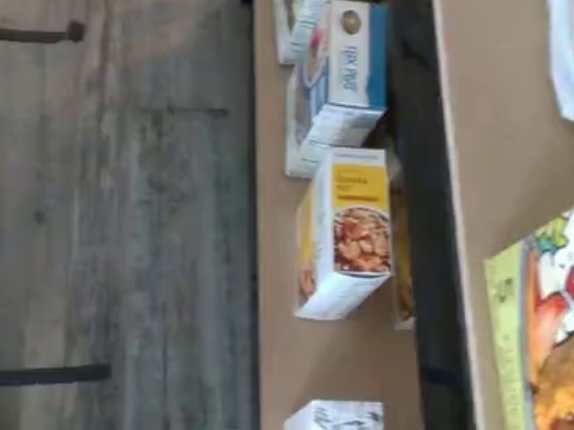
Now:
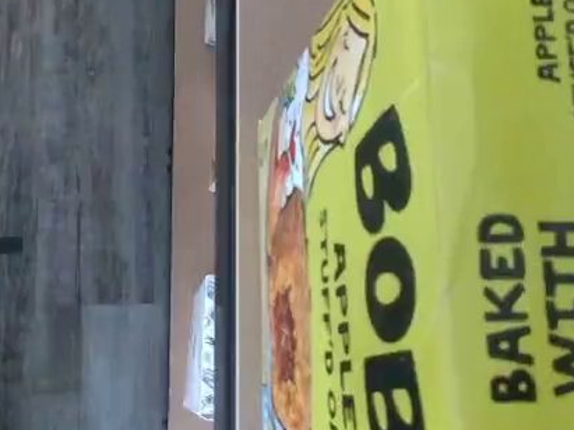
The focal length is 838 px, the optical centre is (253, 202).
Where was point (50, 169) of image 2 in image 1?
[138, 297]
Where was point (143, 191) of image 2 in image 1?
[226, 318]
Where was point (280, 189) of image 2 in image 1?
[550, 324]
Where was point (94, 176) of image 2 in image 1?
[179, 303]
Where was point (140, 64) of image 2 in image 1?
[220, 196]
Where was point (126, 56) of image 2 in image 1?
[206, 188]
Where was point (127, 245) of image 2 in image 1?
[212, 371]
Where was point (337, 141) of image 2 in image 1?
out of view
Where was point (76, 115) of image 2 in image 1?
[160, 244]
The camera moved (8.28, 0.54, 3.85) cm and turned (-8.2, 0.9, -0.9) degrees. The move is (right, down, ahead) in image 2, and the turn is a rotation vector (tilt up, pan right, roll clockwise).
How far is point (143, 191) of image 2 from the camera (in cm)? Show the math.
In image 1: (226, 318)
Lens distortion: small
With the camera's turn undone = (226, 318) rotated by (8.2, -0.9, 0.9) degrees = (212, 197)
Disparity in x = 212 − 143 = 69 px
Pixels from centre = 212 − 253 = -41 px
Depth = (focal length × move right − pixels from centre × move ahead) ÷ disparity = (838 × 8.28 − (-41) × 3.85) ÷ 69 = (6938.64 − (-157.85)) ÷ 69 = 7096.49 ÷ 69 = 102.8 cm
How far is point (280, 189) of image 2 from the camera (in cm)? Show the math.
In image 1: (550, 324)
Lens distortion: small
With the camera's turn undone = (550, 324) rotated by (8.2, -0.9, 0.9) degrees = (531, 207)
Disparity in x = 531 − 280 = 251 px
Pixels from centre = 531 − 253 = 278 px
Depth = (focal length × move right − pixels from centre × move ahead) ÷ disparity = (838 × 8.28 − 278 × 3.85) ÷ 251 = (6938.64 − 1070.3) ÷ 251 = 5868.34 ÷ 251 = 23.4 cm
